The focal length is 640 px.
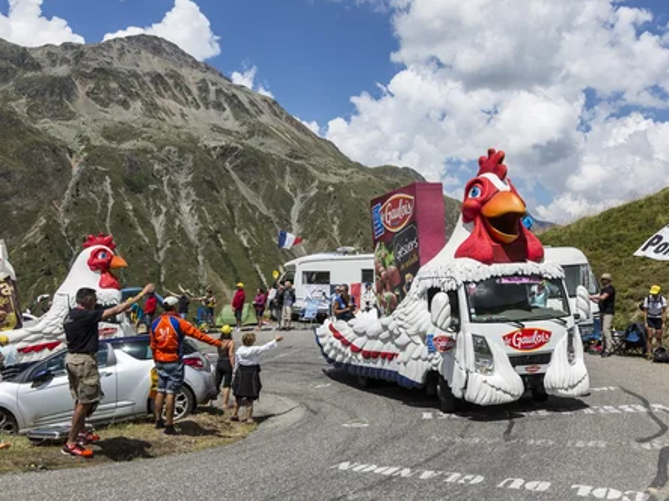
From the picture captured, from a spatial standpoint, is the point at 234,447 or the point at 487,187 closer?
the point at 234,447

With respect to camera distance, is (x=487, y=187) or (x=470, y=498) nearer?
(x=470, y=498)

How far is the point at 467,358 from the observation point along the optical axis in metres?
9.56

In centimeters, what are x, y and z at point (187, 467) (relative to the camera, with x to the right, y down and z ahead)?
(-169, 250, 748)

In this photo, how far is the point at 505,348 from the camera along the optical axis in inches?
374

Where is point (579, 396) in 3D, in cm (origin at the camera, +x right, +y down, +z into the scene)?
(383, 229, 983)

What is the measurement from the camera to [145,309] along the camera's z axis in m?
20.6

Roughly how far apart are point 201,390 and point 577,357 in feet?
21.1

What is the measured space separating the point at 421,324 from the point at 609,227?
58.4ft

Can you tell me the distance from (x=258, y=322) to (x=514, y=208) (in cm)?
1858

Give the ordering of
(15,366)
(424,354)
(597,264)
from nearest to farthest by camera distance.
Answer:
(424,354)
(15,366)
(597,264)

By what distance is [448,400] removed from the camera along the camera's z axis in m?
10.1

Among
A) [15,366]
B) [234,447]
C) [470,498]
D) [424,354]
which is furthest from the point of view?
[15,366]

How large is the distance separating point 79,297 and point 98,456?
6.50ft

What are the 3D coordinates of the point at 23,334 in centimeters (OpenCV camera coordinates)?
(-651, 177, 1374)

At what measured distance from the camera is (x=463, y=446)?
801cm

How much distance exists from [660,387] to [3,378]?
11.9 meters

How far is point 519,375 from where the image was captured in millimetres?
9503

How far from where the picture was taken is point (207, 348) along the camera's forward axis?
2258cm

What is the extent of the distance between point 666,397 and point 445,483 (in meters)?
5.93

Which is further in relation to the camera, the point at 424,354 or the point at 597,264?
the point at 597,264

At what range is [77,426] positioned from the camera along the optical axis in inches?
310

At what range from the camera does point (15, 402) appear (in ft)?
32.8
